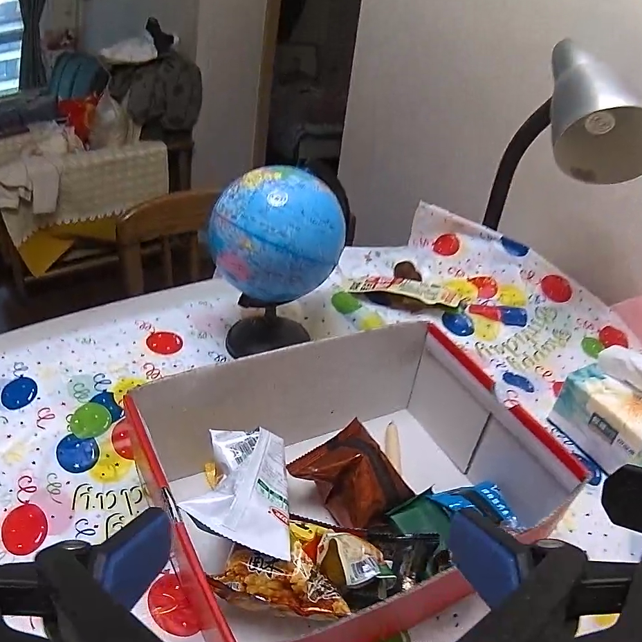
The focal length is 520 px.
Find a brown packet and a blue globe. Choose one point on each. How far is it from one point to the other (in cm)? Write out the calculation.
Brown packet: at (352, 473), depth ~ 39.2 cm
Blue globe: at (277, 231), depth ~ 44.8 cm
Difference in the image plane ~ 21.4 cm
Depth difference = 44.8 - 39.2 = 5.6 cm
Distance = sqrt(difference in the image plane**2 + depth difference**2) = sqrt(21.4**2 + 5.6**2) = 22.1 cm
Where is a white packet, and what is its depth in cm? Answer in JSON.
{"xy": [248, 490], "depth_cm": 31.9}
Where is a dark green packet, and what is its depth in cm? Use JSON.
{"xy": [414, 518], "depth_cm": 39.3}
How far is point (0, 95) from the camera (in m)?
3.33
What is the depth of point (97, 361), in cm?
53.7
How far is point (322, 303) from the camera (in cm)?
64.1
